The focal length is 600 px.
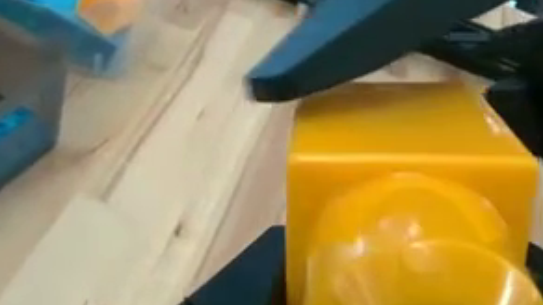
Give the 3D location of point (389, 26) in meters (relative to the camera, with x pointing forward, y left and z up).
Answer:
(0.089, -0.018, 0.019)

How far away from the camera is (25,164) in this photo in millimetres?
420

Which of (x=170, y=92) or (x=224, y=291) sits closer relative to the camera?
(x=224, y=291)

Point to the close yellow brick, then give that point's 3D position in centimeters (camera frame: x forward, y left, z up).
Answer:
(415, 296), at (5.9, -1.4, -1.4)

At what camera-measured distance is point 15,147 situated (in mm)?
400

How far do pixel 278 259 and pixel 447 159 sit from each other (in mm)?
31

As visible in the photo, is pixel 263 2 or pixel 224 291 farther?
pixel 263 2

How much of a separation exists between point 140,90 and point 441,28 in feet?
1.43

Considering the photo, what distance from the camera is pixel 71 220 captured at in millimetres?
406

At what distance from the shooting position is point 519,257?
0.07m

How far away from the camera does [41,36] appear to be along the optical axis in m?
0.47

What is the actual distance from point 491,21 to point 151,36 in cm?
39.4

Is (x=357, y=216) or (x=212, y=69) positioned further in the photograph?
(x=212, y=69)

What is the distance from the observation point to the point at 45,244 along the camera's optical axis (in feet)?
1.28

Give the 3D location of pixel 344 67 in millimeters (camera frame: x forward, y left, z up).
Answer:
(88, -11, 12)

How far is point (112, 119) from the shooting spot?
476 millimetres

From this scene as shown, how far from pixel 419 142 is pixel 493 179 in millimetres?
11

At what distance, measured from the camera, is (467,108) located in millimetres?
90
